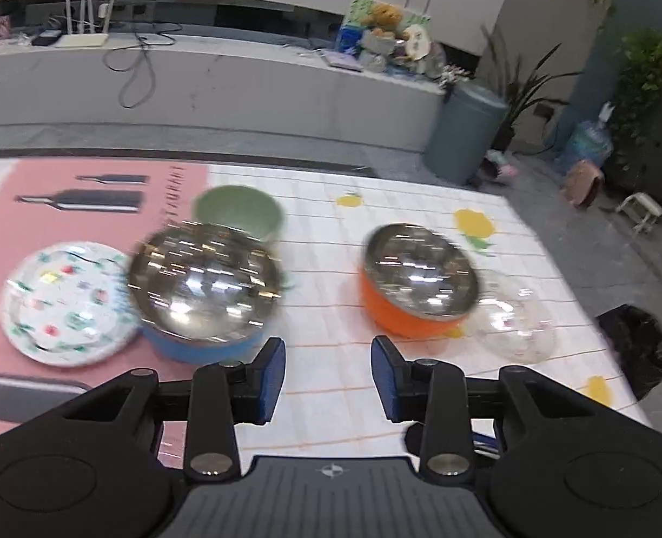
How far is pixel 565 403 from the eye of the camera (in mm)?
78

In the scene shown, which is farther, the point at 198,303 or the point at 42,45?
the point at 42,45

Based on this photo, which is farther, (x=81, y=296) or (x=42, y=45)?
(x=42, y=45)

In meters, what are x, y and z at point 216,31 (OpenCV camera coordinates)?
(-0.468, -0.954, 1.380)

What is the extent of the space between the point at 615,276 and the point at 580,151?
0.950 m

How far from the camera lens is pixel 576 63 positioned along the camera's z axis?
175.4 centimetres

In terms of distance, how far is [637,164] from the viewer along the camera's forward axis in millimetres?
1989

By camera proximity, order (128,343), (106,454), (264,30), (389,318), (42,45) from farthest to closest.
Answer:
(264,30) → (42,45) → (389,318) → (128,343) → (106,454)

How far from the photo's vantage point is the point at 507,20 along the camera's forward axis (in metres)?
1.542

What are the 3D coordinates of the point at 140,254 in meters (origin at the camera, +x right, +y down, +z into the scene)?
(-0.149, -0.010, 0.293)

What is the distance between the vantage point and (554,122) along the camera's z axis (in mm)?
2043

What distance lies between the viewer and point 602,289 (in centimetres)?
133.2

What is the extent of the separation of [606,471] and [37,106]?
5.538 ft

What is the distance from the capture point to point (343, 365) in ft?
1.159

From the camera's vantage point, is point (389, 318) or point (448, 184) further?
point (448, 184)

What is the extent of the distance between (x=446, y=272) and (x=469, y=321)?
7.1cm

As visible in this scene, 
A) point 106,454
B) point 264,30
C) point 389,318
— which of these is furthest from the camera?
point 264,30

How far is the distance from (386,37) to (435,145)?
492 mm

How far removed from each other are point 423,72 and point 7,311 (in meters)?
1.725

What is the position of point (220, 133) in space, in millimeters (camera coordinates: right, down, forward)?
(-414, -504, 1409)

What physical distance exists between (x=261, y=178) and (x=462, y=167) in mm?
1235

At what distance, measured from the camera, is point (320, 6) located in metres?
1.383

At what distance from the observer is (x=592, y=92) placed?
74.63 inches
